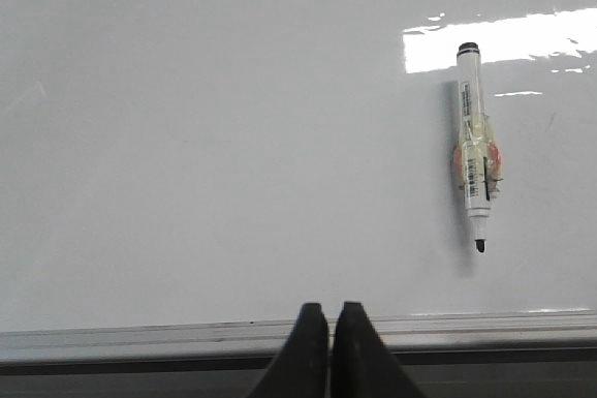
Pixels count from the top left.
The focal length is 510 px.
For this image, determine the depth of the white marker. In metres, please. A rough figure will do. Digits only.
0.32
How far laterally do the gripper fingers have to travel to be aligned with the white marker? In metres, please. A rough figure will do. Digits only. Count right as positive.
0.09
